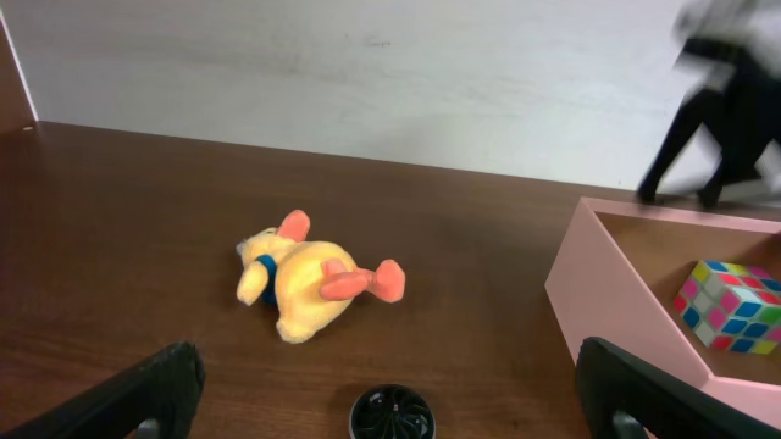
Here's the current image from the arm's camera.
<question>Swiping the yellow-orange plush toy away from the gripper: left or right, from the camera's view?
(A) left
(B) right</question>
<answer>A</answer>
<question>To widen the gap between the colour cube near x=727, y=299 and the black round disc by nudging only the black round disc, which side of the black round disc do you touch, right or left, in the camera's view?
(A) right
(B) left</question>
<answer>A</answer>
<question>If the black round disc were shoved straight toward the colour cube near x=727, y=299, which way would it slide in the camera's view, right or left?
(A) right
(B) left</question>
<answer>A</answer>
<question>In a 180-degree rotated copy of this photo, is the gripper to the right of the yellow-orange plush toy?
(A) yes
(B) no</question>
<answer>B</answer>
